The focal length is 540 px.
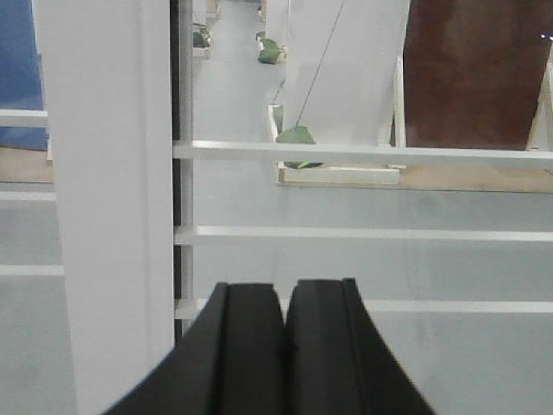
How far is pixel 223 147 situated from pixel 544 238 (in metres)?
0.26

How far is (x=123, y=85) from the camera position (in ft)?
1.12

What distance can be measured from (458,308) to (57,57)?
356 millimetres

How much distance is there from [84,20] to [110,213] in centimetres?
12.9

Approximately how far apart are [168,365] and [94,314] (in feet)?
1.15

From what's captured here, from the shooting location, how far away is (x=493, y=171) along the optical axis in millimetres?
395

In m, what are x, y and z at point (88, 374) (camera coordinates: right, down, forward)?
(-0.146, 0.130, 0.437)

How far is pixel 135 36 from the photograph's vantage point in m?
0.33

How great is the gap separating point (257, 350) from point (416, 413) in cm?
2.9

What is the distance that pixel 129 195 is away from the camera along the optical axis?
1.229ft

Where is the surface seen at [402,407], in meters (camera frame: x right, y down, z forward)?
(0.017, 0.028, 0.077)

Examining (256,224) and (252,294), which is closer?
(252,294)

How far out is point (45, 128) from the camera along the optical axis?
1.287 ft

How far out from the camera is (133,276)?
0.40 meters

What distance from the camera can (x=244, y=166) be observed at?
404 mm

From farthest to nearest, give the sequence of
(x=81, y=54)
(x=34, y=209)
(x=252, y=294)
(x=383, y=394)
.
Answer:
(x=34, y=209)
(x=81, y=54)
(x=252, y=294)
(x=383, y=394)

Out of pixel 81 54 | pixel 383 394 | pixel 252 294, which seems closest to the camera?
pixel 383 394

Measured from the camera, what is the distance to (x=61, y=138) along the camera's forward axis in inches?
13.94

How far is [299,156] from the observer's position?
1.357ft

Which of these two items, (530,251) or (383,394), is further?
(530,251)

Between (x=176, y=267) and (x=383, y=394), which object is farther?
(x=176, y=267)

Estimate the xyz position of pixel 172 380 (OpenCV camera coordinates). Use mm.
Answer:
(-15, 26, 83)

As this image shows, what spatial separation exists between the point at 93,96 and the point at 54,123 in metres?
0.03
